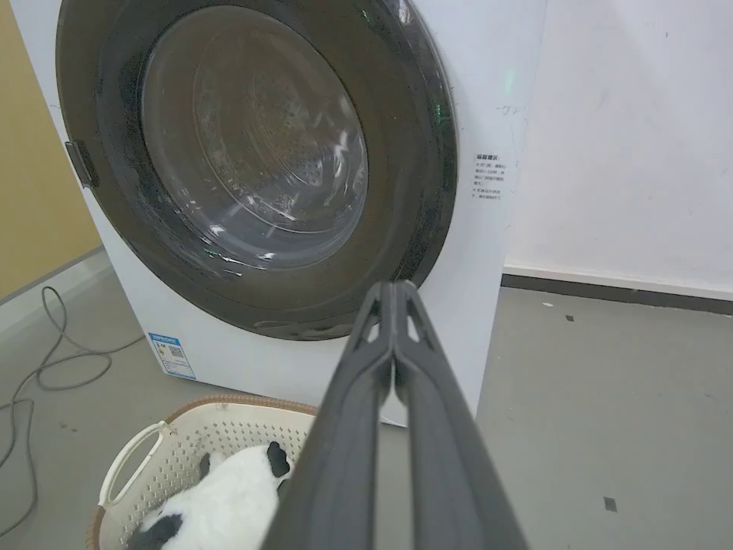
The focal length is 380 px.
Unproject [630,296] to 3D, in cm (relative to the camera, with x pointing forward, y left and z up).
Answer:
(89.6, -65.9, -5.3)

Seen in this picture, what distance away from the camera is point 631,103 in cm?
70.2

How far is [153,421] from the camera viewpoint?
713 millimetres

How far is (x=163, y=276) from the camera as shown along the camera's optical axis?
0.553 meters

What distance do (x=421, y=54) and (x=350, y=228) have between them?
22.5cm

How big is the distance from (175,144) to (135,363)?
1.850ft

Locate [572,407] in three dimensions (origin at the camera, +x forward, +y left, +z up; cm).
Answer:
(67.9, -38.5, -24.9)

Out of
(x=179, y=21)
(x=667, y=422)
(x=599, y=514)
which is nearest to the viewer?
(x=179, y=21)

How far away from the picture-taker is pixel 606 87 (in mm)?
703

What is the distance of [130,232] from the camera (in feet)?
1.735

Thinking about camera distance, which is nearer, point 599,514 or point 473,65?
point 473,65

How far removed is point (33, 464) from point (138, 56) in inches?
27.25

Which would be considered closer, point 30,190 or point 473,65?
point 473,65

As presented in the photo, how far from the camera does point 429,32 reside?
32.0 centimetres

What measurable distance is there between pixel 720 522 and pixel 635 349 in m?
0.361

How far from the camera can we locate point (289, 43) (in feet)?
1.266

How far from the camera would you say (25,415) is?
740 millimetres

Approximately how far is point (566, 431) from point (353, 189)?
0.557m

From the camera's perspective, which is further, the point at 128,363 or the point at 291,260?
the point at 128,363

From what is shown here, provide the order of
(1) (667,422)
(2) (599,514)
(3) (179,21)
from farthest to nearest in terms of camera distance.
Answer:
(1) (667,422)
(2) (599,514)
(3) (179,21)

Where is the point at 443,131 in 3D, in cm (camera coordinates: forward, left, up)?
(32.3, -6.7, 12.5)

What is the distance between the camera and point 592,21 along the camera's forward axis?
0.659 metres

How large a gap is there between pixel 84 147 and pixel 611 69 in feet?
2.900
